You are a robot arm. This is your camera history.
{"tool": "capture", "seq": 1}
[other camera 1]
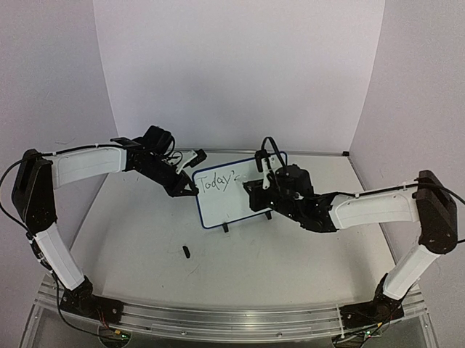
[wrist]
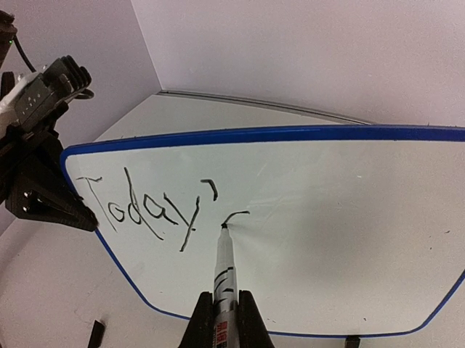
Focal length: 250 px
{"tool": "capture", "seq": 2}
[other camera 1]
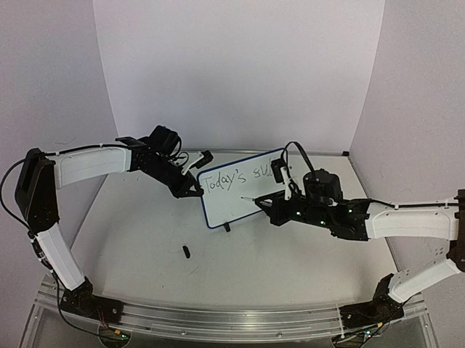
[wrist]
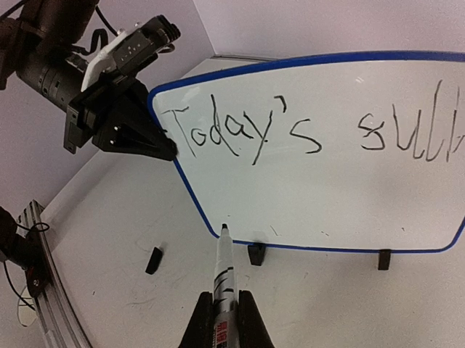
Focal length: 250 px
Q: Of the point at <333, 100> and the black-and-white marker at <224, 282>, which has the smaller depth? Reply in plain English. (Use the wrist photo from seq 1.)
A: It looks like the black-and-white marker at <224, 282> is nearer.
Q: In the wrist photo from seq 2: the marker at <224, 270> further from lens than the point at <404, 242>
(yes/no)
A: no
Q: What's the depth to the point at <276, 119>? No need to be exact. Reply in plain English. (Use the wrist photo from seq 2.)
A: 19 cm from the camera.
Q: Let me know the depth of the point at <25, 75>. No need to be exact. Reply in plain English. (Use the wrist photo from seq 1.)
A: Approximately 10 cm.
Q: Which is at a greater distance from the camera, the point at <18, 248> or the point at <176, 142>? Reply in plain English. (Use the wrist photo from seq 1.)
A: It's the point at <18, 248>.
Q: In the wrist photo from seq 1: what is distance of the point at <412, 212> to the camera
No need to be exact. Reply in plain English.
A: Close to 11 cm.
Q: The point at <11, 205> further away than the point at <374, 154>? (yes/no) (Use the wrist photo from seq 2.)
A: yes
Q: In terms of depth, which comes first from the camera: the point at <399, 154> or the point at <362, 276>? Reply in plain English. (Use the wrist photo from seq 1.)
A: That's the point at <399, 154>.
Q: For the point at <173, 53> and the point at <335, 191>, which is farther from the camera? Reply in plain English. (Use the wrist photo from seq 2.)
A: Farther: the point at <173, 53>
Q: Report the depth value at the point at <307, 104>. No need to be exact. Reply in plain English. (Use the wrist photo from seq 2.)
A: It's 17 cm away.
